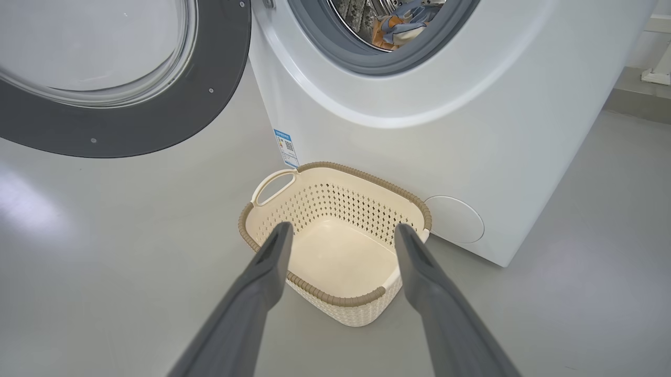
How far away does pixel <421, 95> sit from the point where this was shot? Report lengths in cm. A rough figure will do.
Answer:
35
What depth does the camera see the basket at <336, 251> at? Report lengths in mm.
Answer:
510
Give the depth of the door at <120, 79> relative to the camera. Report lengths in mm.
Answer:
357
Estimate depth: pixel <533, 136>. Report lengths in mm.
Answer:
274
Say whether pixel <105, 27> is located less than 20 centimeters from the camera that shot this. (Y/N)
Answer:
N.
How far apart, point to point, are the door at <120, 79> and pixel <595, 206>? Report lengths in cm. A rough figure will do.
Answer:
88
